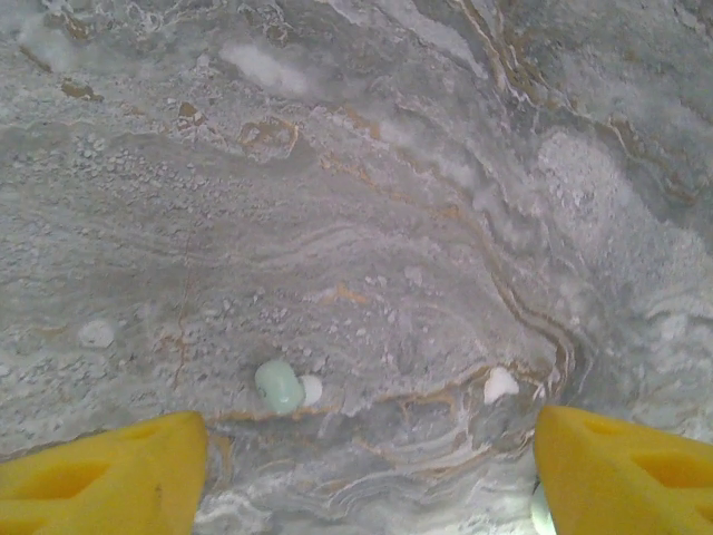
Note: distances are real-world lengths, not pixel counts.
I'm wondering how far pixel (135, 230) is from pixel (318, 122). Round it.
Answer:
3 inches
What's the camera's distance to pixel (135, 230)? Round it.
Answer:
It's roughly 6 inches from the lens.
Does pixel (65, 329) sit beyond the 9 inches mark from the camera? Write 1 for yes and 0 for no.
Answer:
0
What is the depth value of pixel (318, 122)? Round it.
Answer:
7 inches, roughly.
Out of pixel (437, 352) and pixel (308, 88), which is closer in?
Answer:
Pixel (308, 88) is nearer.
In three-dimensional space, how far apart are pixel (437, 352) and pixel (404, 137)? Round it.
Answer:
I'd say 4 inches.
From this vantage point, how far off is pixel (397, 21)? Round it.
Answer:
Pixel (397, 21) sits about 7 inches away.
